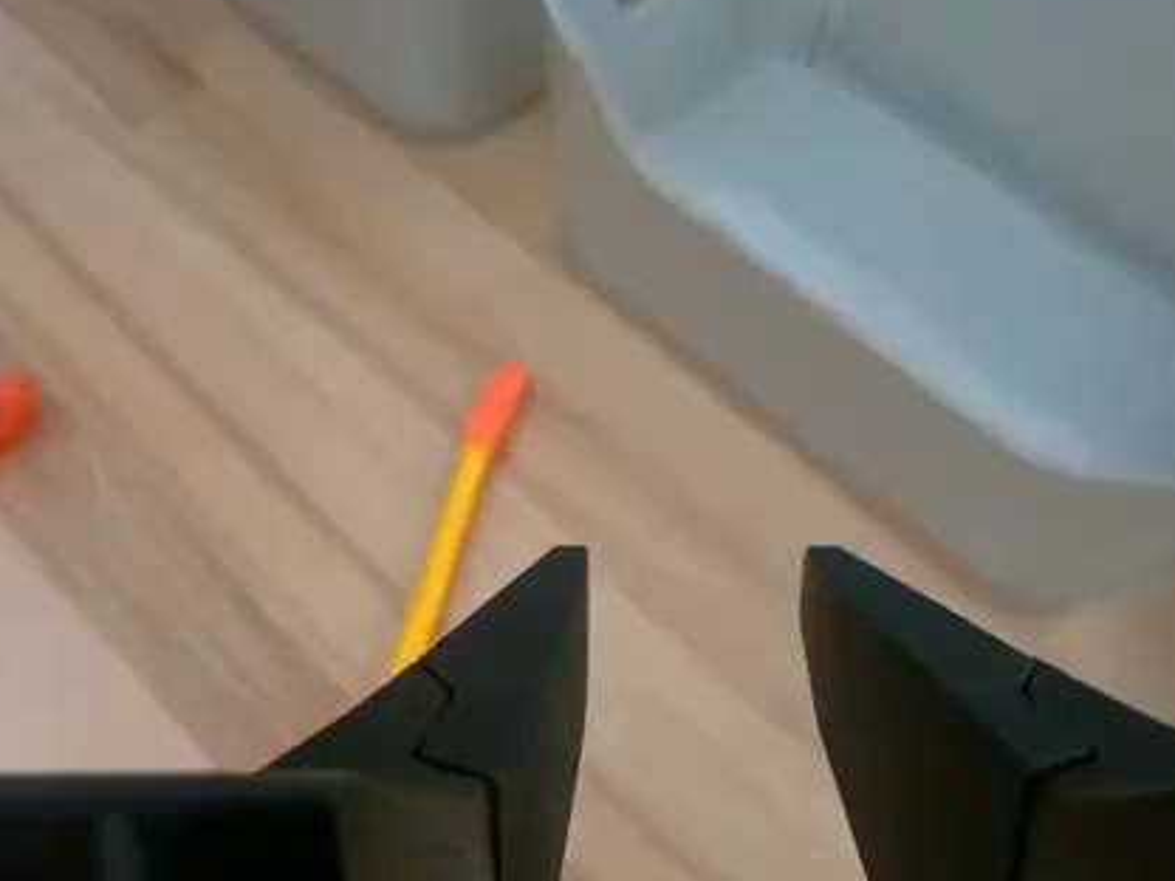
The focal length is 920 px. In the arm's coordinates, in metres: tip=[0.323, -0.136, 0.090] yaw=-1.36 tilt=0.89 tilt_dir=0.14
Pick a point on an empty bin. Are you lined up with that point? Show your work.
Empty bin: at (1054, 278)
Spot straight below the gripper: (633, 751)
Gap right in the picture ≈ 0.130 m
Gap up in the picture ≈ 0.139 m
Picture right, in the arm's axes = (cos(yaw), sin(yaw)) = (cos(-1.36), sin(-1.36)) = (0.209, -0.978)
Picture up, in the arm's axes = (-sin(yaw), cos(yaw)) = (0.978, 0.209)
Move = gap right × picture right + gap up × picture up = 0.130 × (0.209, -0.978) + 0.139 × (0.978, 0.209) = (0.163, -0.098) m
Goal = tip + move = (0.323, -0.136) + (0.163, -0.098) = (0.486, -0.234) m
Distance to move = √(0.163² + (-0.098)²) = 0.190 m
Lined up (within 0.02 m)? 0.190 ≥ 0.02, so no
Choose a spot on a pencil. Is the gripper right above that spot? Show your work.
Pencil: at (456, 523)
Spot straight below the gripper: (633, 751)
Gap right in the picture ≈ -0.042 m
Gap up in the picture ≈ 0.049 m
Picture right, in the arm's axes = (cos(yaw), sin(yaw)) = (cos(-1.36), sin(-1.36)) = (0.209, -0.978)
Picture up, in the arm's axes = (-sin(yaw), cos(yaw)) = (0.978, 0.209)
Move = gap right × picture right + gap up × picture up = -0.042 × (0.209, -0.978) + 0.049 × (0.978, 0.209) = (0.039, 0.051) m
Goal = tip + move = (0.323, -0.136) + (0.039, 0.051) = (0.362, -0.085) m
Distance to move = √(0.039² + 0.051²) = 0.064 m
Lined up (within 0.02 m)? 0.064 ≥ 0.02, so no
